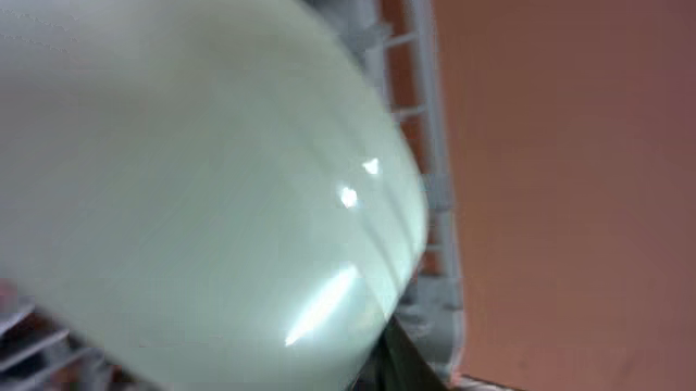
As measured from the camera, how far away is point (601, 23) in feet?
1.22

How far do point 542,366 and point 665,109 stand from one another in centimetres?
37.8

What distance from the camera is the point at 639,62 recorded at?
0.36m

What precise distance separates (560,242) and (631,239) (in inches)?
2.85

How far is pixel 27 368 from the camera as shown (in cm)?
13.5

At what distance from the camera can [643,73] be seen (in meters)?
0.36

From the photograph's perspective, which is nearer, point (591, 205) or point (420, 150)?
point (420, 150)

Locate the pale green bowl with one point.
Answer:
(207,186)

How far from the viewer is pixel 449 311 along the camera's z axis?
1.010 feet

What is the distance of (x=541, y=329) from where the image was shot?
1.642ft

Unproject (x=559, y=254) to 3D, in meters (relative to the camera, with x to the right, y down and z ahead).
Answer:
(0.281, 0.079, 0.458)

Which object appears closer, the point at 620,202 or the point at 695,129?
the point at 695,129

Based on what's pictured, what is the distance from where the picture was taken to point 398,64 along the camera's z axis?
0.27 metres

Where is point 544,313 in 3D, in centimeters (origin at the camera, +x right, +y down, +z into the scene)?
(28.0, 16.7, 49.1)

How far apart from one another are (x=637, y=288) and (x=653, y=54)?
0.27 meters

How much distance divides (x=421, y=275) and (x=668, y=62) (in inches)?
12.96

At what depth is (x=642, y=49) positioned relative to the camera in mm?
359

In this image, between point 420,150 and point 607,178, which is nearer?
point 420,150
